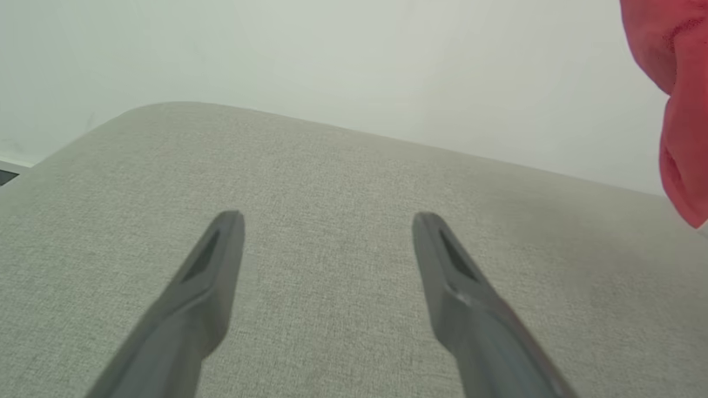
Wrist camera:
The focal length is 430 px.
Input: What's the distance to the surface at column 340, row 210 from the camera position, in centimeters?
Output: About 34 centimeters.
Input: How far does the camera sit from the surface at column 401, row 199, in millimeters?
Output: About 371 millimeters.
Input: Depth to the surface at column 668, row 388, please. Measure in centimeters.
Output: About 25 centimeters.
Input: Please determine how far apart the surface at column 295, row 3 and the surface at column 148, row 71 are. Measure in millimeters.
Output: About 274 millimeters.
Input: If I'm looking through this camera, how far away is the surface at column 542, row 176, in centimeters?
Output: About 49 centimeters.
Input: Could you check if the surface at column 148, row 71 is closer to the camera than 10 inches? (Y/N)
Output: N.
